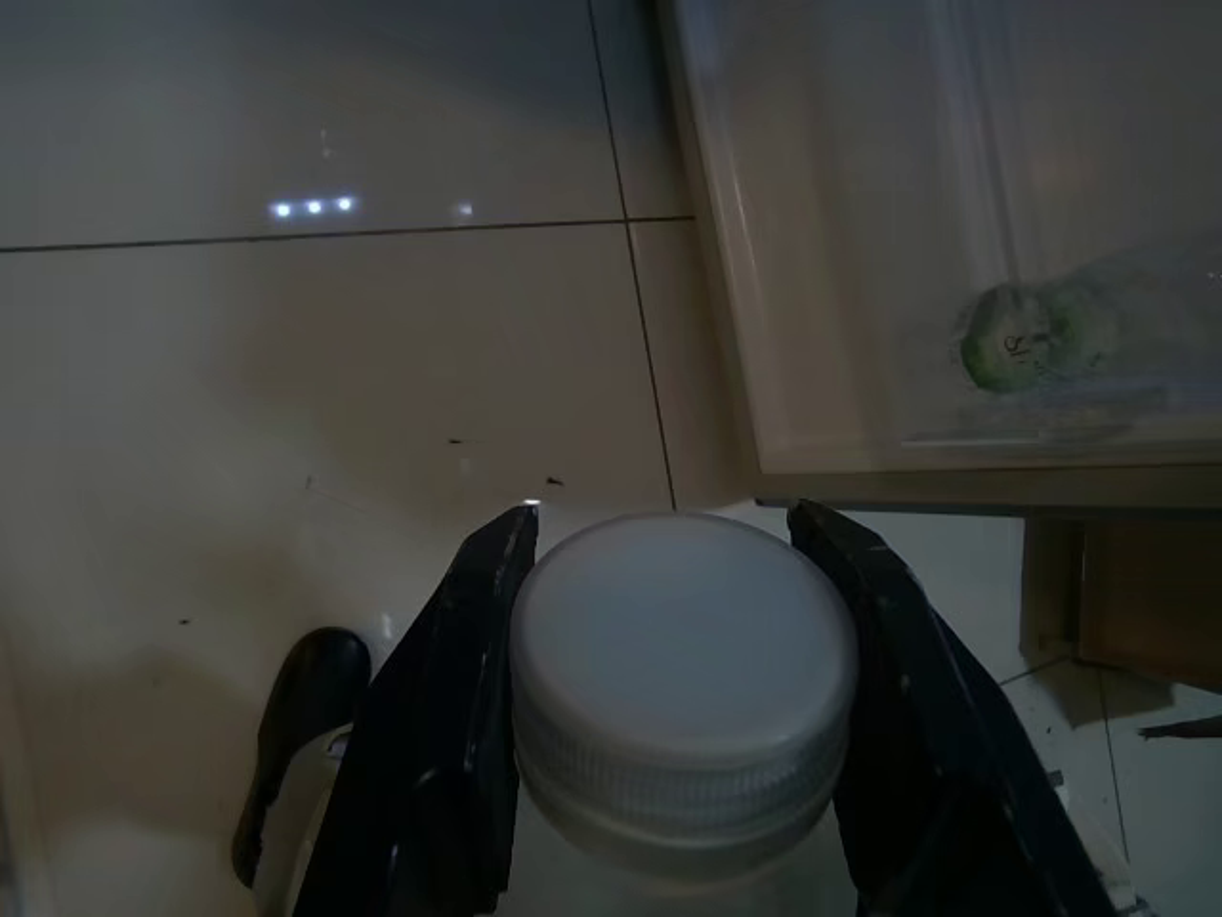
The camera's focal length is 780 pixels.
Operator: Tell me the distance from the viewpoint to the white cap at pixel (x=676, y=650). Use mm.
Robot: 75 mm.
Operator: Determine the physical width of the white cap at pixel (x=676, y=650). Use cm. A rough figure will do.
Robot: Probably around 3 cm.
